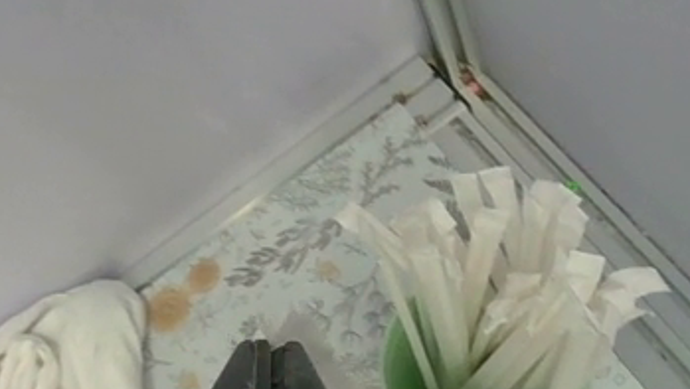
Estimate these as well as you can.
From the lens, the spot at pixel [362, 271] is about 65.1 centimeters away.
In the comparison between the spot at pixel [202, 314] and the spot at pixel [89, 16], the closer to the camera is the spot at pixel [89, 16].
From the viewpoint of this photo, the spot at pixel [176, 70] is 59.9 centimeters away.
